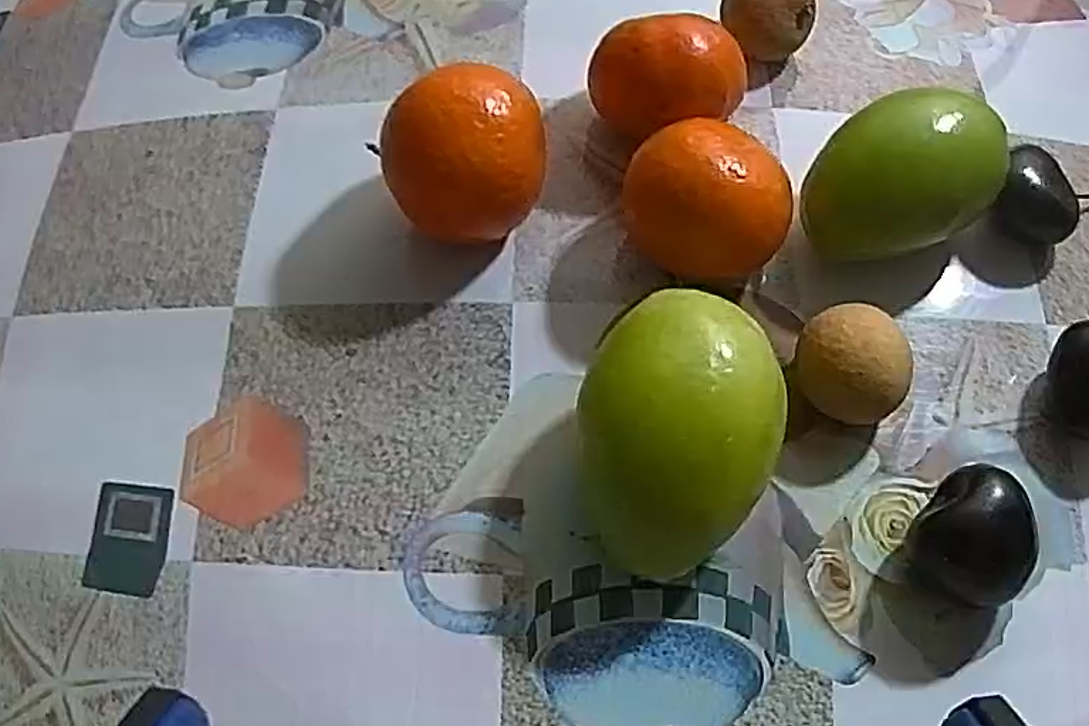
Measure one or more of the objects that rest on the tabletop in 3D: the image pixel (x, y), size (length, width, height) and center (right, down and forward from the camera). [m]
- green jujube fruit: [682, 407], [0.049, 0.036, 0.034], [0.024, 0.016, 0.165] m
- green jujube fruit: [909, 169], [0.052, 0.031, 0.032], [0.082, -0.041, 0.191] m

